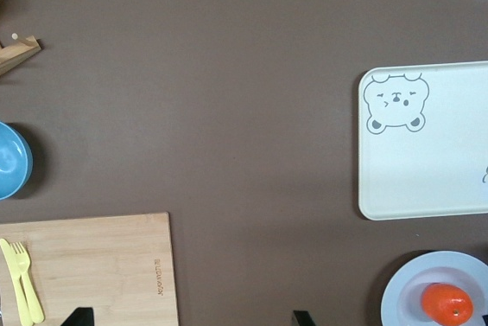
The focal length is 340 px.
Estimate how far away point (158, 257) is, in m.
0.610
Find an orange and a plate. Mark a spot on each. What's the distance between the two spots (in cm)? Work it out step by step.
Orange: pixel (445, 305), depth ≈ 59.2 cm
Plate: pixel (406, 323), depth ≈ 63.5 cm
Offset across the image ≈ 6.5 cm
Depth offset = 63.5 − 59.2 = 4.3 cm
Distance = √(offset across the image² + depth offset²) = √(6.5² + 4.3²) = 7.8 cm
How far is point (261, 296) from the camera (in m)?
0.636
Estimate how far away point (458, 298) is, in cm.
58.7
